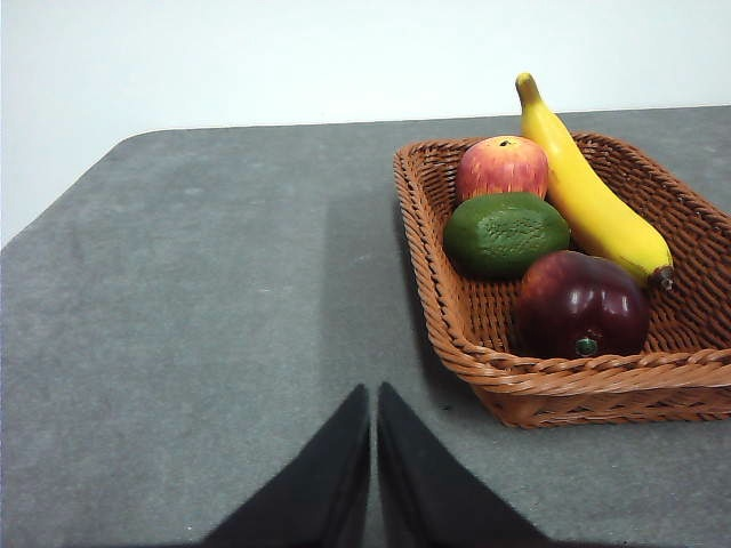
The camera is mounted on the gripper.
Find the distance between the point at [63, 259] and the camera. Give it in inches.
16.3 inches
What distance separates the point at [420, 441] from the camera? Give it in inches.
3.6 inches
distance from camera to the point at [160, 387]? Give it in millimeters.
292 millimeters
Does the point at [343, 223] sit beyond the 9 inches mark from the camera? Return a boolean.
true
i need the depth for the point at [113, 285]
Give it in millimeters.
380 millimeters
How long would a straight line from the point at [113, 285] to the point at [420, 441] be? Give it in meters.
0.350 meters
